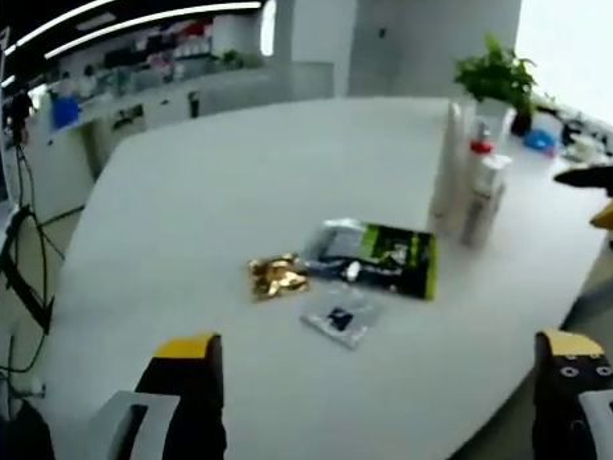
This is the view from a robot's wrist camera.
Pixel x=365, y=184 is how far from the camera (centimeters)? 49.0
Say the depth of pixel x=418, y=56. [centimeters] 235.4
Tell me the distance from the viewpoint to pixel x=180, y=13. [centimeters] 336.9
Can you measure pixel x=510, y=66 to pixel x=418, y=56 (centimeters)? 207.8
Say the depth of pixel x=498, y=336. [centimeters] 21.9
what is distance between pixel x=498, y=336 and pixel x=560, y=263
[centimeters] 19.6
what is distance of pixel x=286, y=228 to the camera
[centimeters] 39.3
